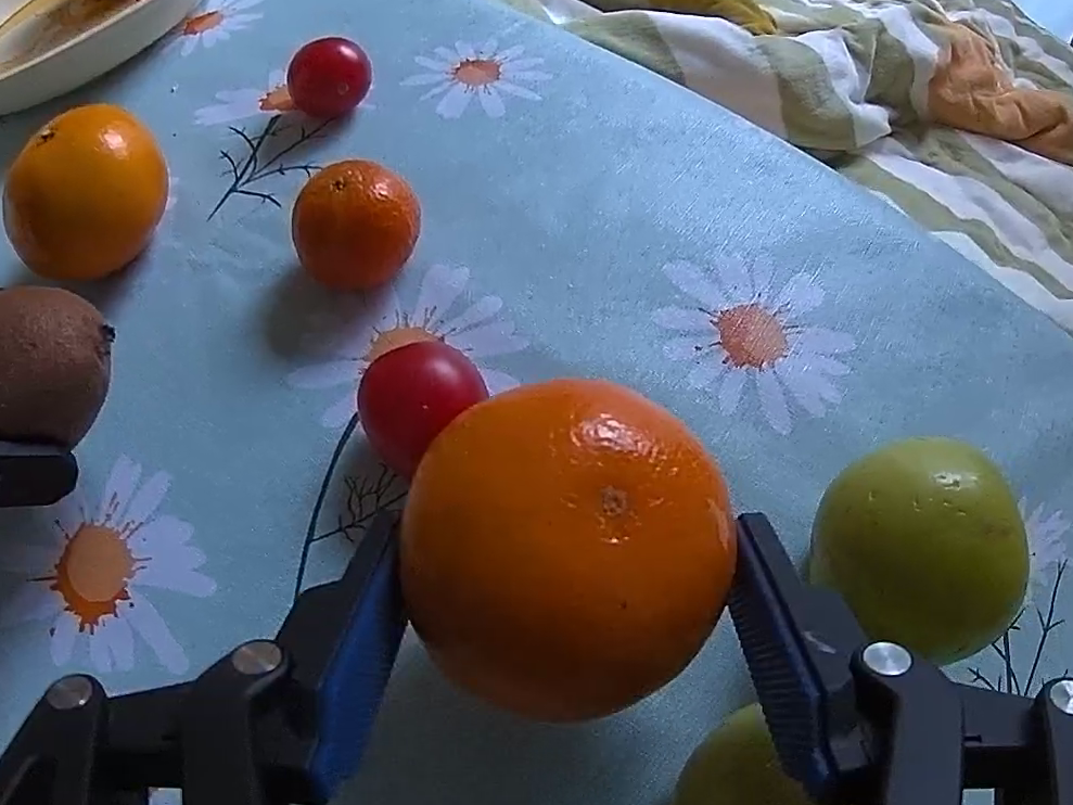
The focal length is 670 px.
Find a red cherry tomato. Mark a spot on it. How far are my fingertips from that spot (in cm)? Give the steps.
Where the fingertips would meet: at (571, 545), depth ≈ 12.9 cm
Red cherry tomato: at (416, 385), depth ≈ 14.4 cm
Ahead = object depth − fingertip depth = 14.4 − 12.9 = 1.5 cm
Right of the fingertips ≈ -3.4 cm
Down from the fingertips ≈ -3.1 cm
Distance = √(ahead² + right² + down²) = √(1.5² + (-3.4)² + (-3.1)²) = 4.8 cm
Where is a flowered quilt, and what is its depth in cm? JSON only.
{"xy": [1061, 155], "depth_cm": 57.0}
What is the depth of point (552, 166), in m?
0.217
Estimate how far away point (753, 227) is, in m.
0.211
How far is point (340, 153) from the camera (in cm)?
21.3
